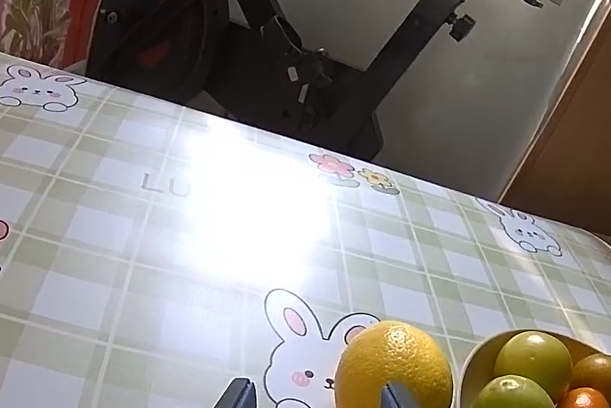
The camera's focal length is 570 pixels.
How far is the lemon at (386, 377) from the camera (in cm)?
24.6
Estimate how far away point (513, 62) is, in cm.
124.6
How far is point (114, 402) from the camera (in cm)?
22.4
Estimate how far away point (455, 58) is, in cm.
127.9
